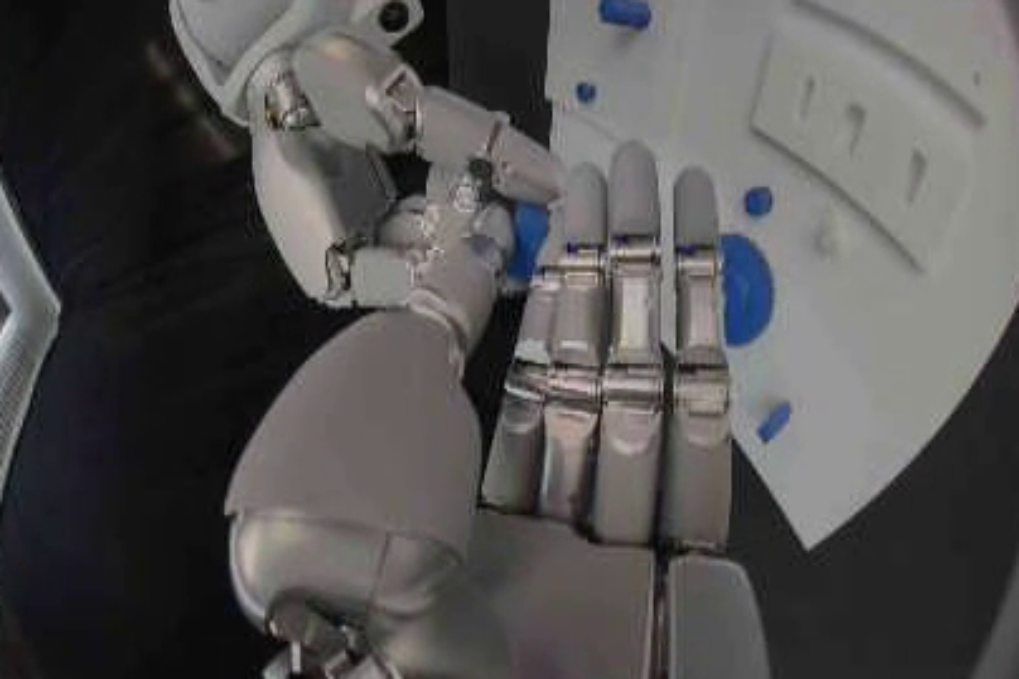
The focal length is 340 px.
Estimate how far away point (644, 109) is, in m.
0.22
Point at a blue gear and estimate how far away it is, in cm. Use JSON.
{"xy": [742, 289], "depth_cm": 16.8}
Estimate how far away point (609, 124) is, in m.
0.25
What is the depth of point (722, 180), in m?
0.18
